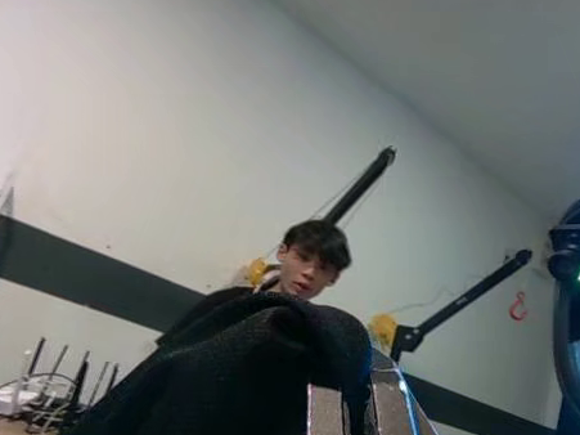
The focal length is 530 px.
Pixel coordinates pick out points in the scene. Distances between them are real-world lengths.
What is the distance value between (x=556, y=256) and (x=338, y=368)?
0.520 feet

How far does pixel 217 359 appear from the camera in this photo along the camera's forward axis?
0.302ft

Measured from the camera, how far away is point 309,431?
7.6 cm

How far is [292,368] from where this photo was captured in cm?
9.0

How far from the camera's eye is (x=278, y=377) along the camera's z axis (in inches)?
3.53

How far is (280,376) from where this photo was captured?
0.09 meters

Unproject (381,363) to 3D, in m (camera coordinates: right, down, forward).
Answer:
(0.017, 0.027, 0.094)

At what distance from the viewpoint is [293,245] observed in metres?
1.19

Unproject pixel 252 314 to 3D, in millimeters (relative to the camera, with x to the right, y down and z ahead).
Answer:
(-7, 19, 104)

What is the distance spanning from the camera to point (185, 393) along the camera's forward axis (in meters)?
0.09

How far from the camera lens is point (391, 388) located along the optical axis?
0.09m

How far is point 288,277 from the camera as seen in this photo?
1.18m

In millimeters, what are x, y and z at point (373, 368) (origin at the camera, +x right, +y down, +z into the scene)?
(15, 27, 92)
